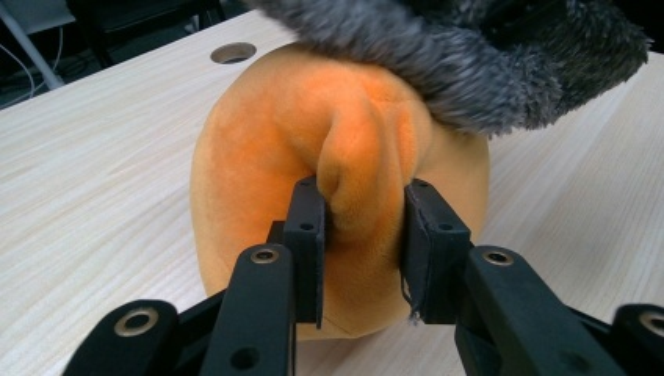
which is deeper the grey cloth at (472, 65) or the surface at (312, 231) The grey cloth at (472, 65)
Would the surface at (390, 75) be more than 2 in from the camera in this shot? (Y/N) Y
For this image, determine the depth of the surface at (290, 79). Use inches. 3.7 in
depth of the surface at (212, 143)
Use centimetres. 11.5 cm
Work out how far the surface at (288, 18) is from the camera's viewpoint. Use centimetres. 10.7 cm
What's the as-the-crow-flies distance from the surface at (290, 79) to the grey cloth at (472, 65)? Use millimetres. 61 mm
